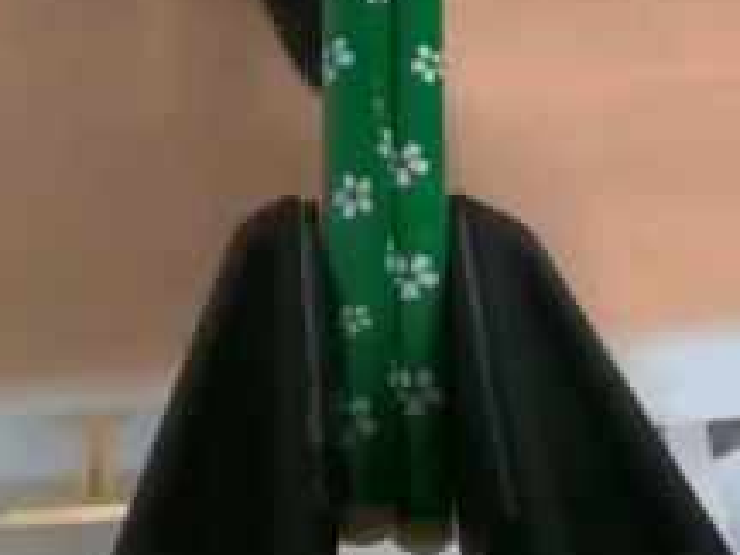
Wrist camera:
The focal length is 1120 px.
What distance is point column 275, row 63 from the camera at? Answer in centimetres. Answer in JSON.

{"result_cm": 22.3}

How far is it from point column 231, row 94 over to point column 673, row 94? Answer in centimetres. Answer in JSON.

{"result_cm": 8.6}

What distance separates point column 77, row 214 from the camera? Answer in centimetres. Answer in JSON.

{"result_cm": 21.0}

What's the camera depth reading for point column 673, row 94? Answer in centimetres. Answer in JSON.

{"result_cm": 22.1}

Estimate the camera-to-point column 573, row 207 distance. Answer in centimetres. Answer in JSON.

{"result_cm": 21.3}

